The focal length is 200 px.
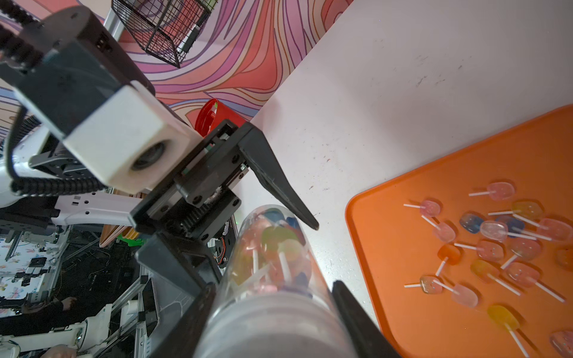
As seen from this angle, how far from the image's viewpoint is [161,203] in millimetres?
149

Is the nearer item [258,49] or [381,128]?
[381,128]

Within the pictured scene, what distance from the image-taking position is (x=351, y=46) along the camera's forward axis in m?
0.483

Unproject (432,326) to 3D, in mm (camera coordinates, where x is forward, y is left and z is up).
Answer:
(255, -199, -176)

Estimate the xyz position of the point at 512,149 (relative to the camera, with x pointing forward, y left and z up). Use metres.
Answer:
(0.256, -0.301, 0.035)

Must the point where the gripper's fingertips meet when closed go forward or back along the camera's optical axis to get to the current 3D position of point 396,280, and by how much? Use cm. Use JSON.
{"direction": "forward", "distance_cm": 19.7}

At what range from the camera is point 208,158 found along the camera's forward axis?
0.149m

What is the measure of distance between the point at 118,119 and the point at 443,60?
1.531 feet

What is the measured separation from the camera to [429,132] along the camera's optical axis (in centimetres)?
32.3

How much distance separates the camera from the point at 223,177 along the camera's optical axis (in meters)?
0.160

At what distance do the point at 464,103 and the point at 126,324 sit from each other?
112.1 cm

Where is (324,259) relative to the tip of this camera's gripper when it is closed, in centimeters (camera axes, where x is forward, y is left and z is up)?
(27.6, -8.8, -9.0)

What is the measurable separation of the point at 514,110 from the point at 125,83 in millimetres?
424

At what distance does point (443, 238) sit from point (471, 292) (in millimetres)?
61

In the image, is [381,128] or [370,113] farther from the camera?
[370,113]

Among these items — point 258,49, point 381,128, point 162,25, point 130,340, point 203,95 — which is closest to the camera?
point 381,128

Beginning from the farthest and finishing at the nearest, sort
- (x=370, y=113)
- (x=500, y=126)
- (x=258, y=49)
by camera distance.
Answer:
(x=258, y=49)
(x=370, y=113)
(x=500, y=126)

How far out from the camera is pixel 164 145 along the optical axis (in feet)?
0.299

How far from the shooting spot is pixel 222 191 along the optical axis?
0.591 feet

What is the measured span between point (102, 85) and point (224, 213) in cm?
12.8

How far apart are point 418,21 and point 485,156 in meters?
0.286

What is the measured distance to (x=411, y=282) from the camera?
0.280 metres

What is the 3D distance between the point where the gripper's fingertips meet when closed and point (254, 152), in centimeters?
8.5

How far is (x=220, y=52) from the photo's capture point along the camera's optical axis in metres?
0.566

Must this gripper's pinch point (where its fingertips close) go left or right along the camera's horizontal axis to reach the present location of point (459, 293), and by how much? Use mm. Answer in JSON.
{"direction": "right", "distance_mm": 226}

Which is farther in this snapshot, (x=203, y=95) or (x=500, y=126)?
(x=203, y=95)

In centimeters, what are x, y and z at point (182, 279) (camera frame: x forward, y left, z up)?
(12.9, 6.1, -6.0)
